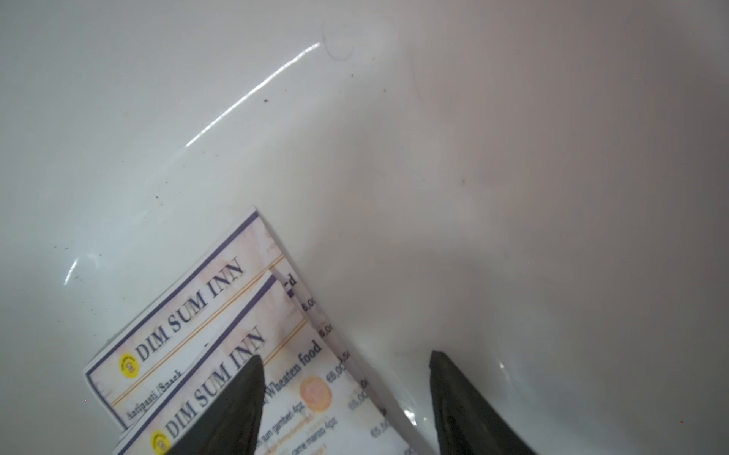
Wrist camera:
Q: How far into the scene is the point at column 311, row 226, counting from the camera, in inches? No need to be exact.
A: approximately 4 inches
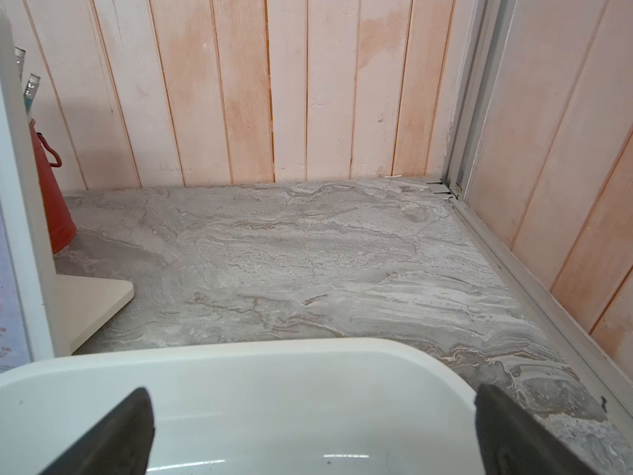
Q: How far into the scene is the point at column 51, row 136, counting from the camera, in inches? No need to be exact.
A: approximately 18 inches
